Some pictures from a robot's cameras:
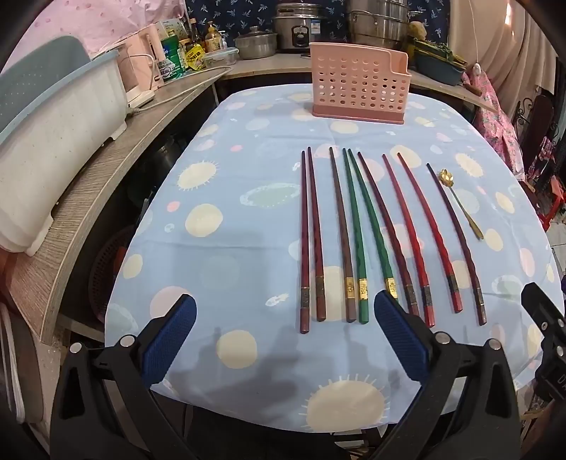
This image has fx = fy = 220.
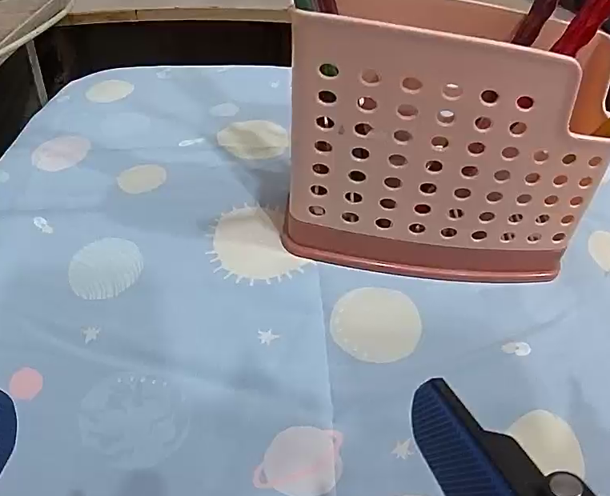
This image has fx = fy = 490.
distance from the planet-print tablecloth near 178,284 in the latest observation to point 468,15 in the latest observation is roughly 222 mm
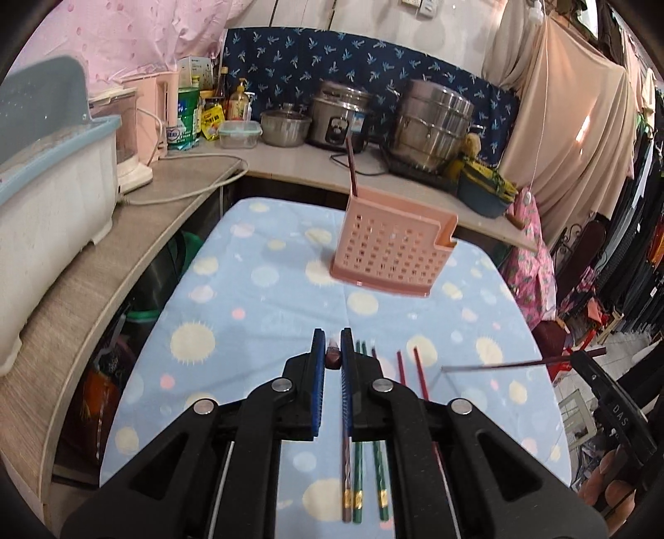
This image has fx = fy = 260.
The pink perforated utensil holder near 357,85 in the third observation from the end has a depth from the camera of 302 mm.
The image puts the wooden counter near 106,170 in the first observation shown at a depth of 243 mm.
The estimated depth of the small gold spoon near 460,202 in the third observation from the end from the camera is 222 mm.
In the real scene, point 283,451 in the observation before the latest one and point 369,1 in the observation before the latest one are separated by 229 mm, point to point.
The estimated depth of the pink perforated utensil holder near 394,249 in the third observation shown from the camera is 377 mm.
